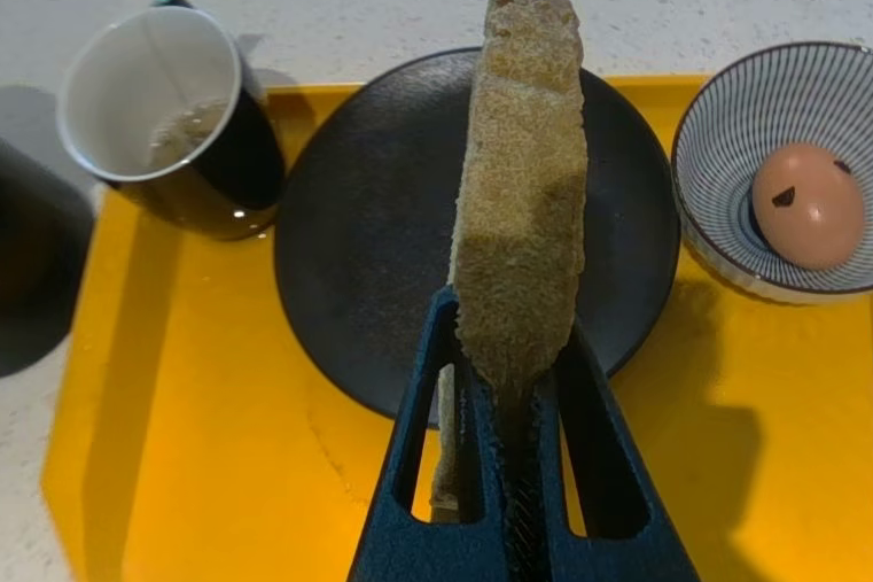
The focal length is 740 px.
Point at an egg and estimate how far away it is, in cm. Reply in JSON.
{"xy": [807, 193], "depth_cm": 31.7}
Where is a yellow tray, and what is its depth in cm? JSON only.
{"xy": [817, 411], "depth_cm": 33.8}
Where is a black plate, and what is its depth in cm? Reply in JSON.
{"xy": [363, 230], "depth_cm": 38.4}
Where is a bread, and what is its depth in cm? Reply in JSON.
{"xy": [506, 321], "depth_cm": 10.0}
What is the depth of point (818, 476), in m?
0.331
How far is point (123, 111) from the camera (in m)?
0.366
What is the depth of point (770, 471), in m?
0.335
